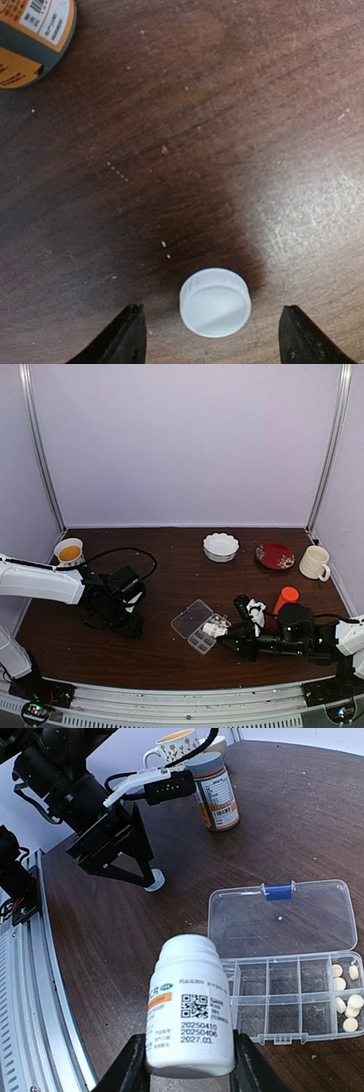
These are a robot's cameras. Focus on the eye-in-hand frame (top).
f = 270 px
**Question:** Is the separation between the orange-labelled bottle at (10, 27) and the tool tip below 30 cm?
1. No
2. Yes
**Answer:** 2

